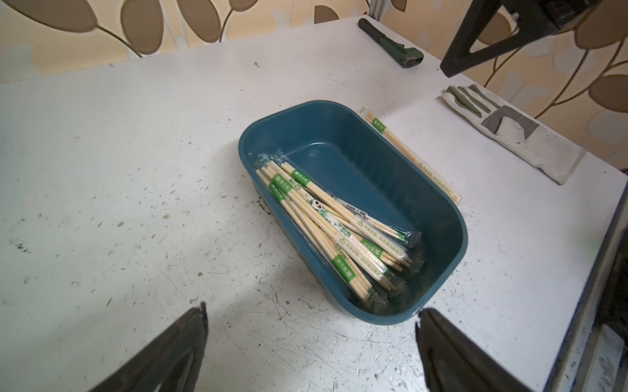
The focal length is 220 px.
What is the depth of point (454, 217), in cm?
23.0
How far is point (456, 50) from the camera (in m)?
0.214
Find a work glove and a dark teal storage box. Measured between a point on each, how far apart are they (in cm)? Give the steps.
Work glove: at (539, 146), depth ≈ 40.4 cm
Dark teal storage box: at (330, 142), depth ≈ 35.6 cm
Difference across the image ≈ 39.1 cm
Depth difference = 40.4 − 35.6 = 4.8 cm
Total distance = √(difference across the image² + depth difference²) = √(39.1² + 4.8²) = 39.4 cm
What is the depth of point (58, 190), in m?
0.255
